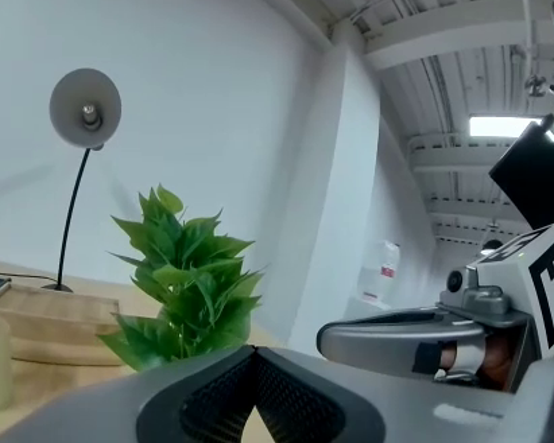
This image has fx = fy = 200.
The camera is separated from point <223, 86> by 849 mm.
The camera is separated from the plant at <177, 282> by 171 mm.
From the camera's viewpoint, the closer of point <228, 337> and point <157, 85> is point <228, 337>.
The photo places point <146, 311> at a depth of 430 mm.
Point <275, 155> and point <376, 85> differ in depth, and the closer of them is point <275, 155>.
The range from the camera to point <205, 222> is 235 mm.
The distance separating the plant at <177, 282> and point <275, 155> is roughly 998 mm.
